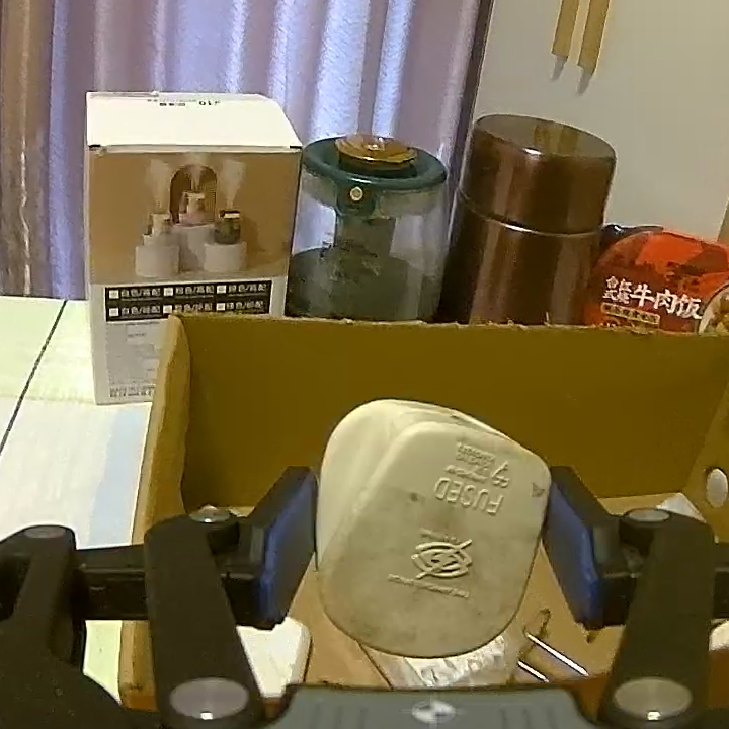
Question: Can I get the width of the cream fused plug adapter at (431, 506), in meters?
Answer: 0.042 meters

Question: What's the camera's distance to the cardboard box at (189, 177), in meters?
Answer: 0.424 meters

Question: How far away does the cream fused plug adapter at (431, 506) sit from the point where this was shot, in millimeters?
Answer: 135 millimeters

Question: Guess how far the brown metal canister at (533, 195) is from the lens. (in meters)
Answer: 0.515 meters

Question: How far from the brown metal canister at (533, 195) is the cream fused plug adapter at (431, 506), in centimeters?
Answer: 40.2 centimeters

